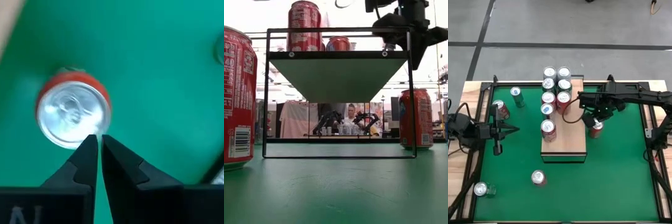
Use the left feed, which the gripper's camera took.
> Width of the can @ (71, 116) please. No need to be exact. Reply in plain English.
Around 61 mm, I'd say.
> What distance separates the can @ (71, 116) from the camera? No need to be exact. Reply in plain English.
Approximately 162 mm.
